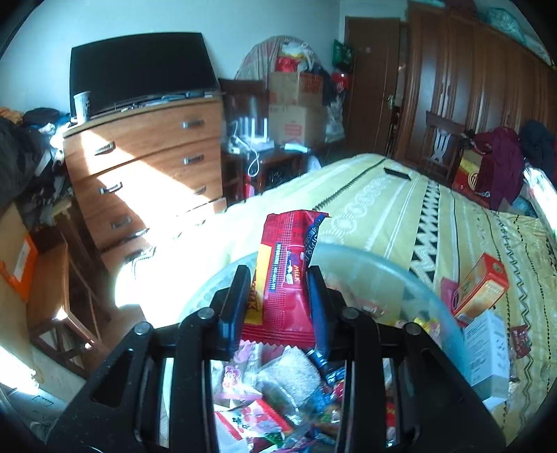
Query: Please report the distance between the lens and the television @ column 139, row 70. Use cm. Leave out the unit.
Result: 69.3
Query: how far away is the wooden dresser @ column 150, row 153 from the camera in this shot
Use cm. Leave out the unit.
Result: 76.7
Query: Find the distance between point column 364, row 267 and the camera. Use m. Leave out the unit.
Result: 0.288
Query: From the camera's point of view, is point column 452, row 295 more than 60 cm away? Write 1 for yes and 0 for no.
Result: 0
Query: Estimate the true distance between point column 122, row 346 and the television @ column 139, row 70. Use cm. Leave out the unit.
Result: 119.1
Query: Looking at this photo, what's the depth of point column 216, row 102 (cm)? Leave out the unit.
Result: 88.4
